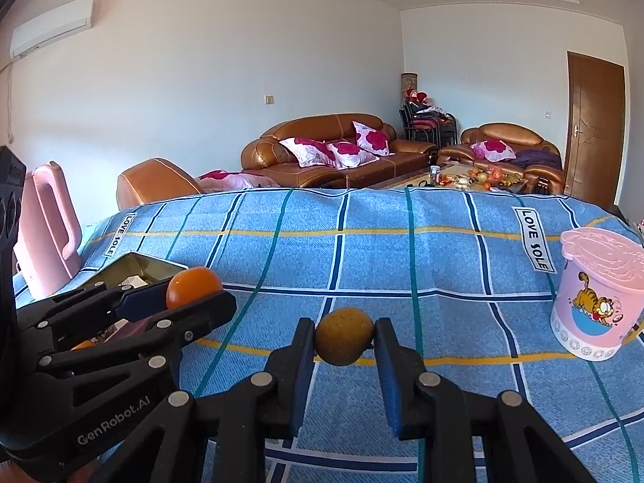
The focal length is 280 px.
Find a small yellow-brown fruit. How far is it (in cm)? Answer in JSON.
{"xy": [344, 331], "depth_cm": 11.2}
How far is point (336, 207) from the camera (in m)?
0.330
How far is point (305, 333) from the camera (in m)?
0.104
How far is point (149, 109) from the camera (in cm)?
161.7
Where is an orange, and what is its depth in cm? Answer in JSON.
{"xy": [189, 285], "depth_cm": 13.3}
